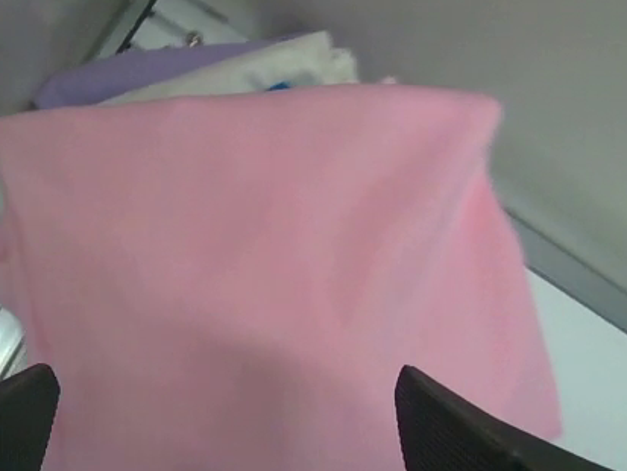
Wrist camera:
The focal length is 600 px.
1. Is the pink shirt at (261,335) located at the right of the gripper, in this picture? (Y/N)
Y
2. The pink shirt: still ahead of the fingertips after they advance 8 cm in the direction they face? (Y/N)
N
